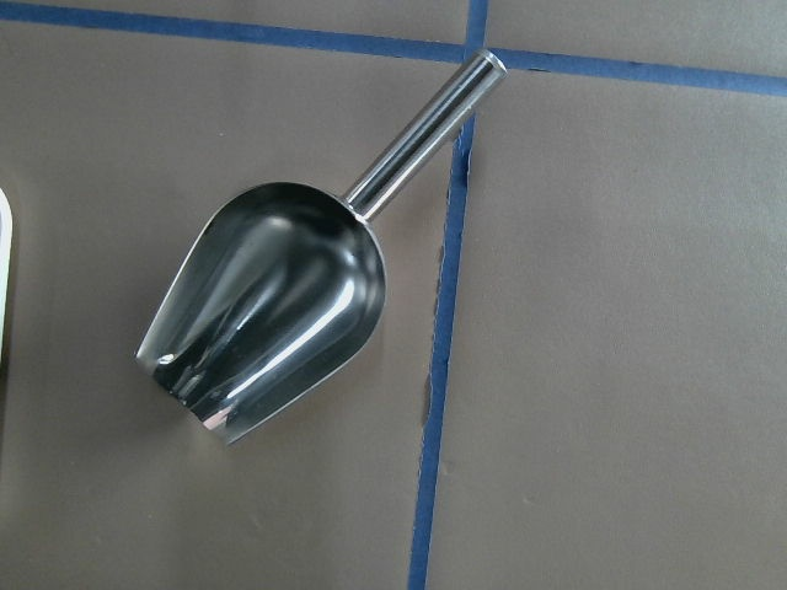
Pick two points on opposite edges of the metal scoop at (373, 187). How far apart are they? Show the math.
Real size ≈ 23.4 cm
Opposite edges: (180, 399), (494, 56)
Size in pixels = √((494 - 180)² + (399 - 56)²) = 465 px
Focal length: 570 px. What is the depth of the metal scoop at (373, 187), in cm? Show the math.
Depth = focal length · real size / size in pixels = 570 · 23.4 / 465 = 28.7 cm
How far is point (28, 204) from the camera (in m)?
0.32
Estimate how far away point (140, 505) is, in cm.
32.0
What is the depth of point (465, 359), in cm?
31.6
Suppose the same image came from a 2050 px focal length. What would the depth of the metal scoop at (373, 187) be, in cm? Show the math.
Depth = focal length · real size / size in pixels = 2050 · 23.4 / 465 = 103.2 cm
